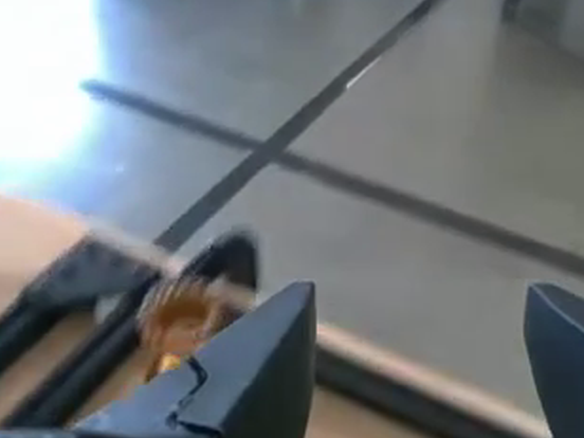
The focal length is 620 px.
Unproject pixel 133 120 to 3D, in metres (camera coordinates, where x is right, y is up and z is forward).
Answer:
(-0.511, 0.325, 2.078)

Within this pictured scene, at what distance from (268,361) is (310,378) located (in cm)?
2.5

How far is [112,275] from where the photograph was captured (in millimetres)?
402

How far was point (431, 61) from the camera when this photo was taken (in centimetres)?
240.3

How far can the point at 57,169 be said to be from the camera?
1.883m

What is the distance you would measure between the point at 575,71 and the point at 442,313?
4.802 ft

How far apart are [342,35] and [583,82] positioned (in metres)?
1.004

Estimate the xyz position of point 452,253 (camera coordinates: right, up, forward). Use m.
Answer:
(0.433, -0.092, 1.619)

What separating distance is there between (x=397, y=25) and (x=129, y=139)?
1300mm

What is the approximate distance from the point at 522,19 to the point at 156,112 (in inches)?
67.37

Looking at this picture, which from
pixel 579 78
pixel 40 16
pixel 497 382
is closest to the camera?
pixel 497 382

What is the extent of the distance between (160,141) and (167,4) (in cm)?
103.8

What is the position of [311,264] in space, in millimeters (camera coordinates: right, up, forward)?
(55, -116, 1587)

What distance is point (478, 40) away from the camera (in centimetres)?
254.9

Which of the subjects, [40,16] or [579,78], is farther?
[40,16]

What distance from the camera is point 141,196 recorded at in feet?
5.884

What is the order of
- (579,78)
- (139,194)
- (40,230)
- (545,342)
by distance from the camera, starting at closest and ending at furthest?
(545,342) → (40,230) → (139,194) → (579,78)

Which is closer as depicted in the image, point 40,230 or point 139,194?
point 40,230

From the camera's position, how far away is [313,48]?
2468 millimetres

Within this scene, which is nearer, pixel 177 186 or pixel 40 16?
pixel 177 186

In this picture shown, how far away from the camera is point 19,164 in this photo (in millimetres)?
1907

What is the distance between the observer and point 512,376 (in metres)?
1.332

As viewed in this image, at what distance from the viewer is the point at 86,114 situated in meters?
2.105
